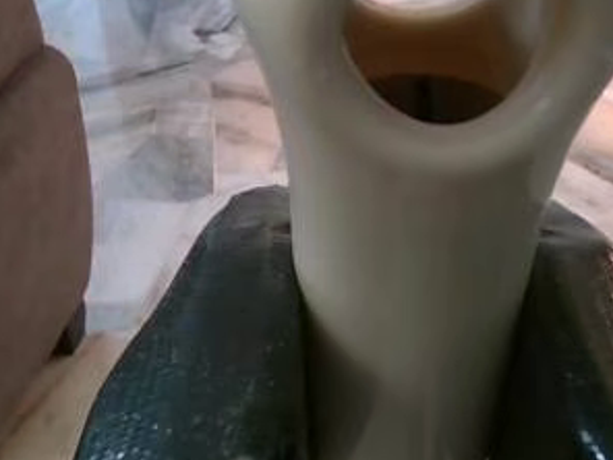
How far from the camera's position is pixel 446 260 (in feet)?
0.21

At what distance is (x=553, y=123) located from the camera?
0.06 m

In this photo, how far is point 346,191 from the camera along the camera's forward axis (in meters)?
0.06

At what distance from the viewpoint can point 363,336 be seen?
0.231 feet

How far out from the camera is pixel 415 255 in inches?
2.51

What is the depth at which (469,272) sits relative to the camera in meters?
0.07

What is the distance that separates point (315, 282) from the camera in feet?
0.23

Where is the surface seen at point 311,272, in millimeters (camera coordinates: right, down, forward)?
(1, 3, 70)

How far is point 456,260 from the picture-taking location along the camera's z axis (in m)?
0.06

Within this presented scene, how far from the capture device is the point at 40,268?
101.4 centimetres

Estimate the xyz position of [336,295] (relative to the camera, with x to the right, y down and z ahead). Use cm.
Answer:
(0.3, 0.5, 6.9)
